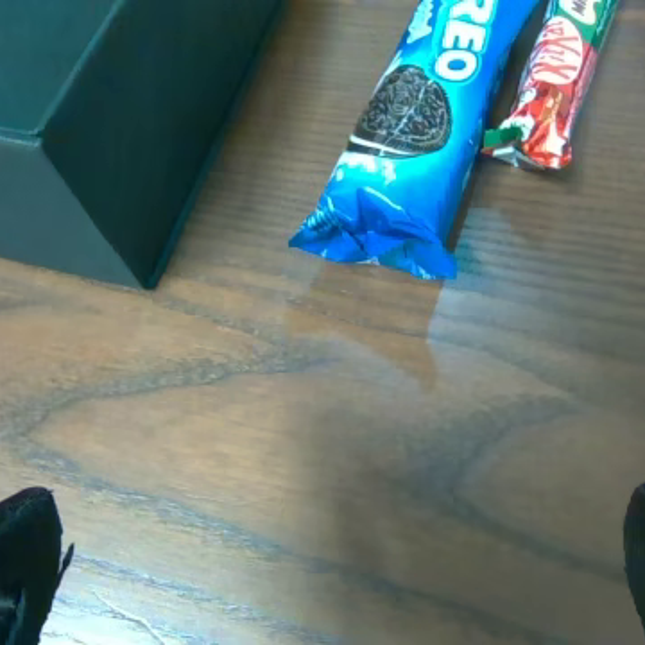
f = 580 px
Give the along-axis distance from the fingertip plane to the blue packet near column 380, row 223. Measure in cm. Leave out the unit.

10

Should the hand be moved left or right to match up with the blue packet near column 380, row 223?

right

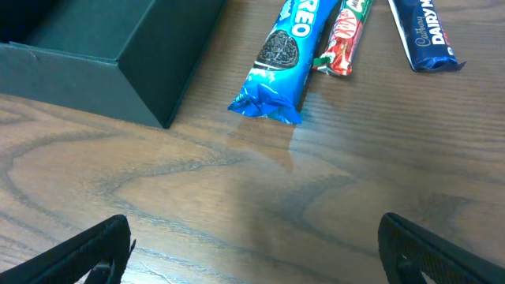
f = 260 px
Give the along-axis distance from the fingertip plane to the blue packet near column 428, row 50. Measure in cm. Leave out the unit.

15

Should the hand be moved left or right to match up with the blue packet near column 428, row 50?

right

